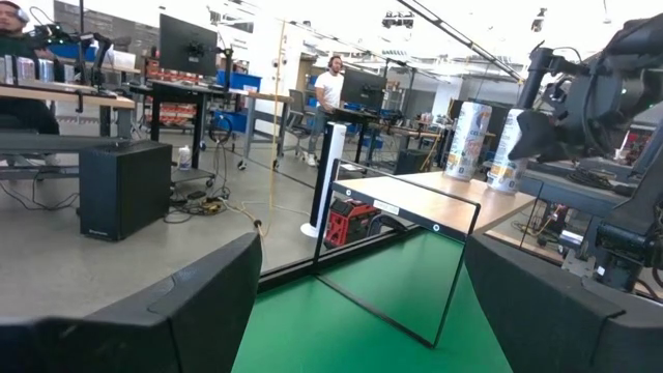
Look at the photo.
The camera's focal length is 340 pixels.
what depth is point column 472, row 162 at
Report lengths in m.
0.686 metres
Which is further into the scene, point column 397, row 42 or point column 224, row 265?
point column 397, row 42
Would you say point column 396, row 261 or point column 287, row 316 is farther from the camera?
point column 396, row 261
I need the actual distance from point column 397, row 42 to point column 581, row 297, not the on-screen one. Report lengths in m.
4.251 metres
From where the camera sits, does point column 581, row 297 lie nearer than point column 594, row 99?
yes
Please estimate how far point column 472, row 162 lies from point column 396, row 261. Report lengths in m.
0.268 metres
